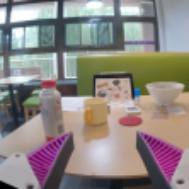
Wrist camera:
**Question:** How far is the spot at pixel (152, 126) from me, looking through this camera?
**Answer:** About 0.46 m

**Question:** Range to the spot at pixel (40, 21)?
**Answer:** About 2.93 m

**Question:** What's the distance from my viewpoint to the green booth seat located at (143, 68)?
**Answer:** About 1.36 m

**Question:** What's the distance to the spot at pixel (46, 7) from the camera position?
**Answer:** About 2.87 m

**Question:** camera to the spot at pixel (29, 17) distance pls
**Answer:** About 2.88 m

